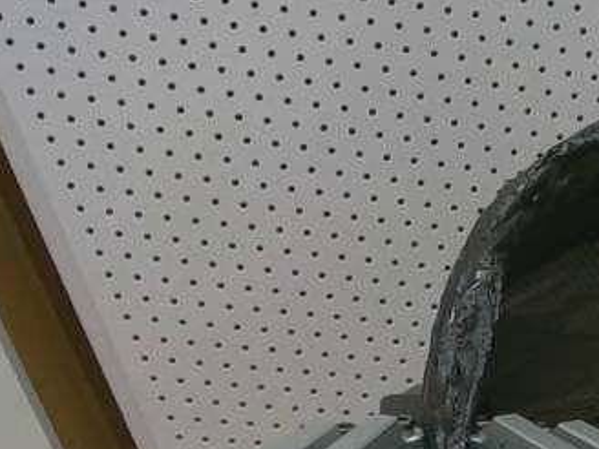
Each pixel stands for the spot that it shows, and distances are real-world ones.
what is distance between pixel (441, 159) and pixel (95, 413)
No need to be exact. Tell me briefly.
approx 0.35 metres
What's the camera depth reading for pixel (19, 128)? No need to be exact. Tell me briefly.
0.49 metres.
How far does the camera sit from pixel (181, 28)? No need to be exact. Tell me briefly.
Maybe 0.47 metres.
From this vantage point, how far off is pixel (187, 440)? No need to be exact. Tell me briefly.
That's 0.52 metres.
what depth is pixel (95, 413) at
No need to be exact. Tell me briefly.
The depth is 0.61 metres.
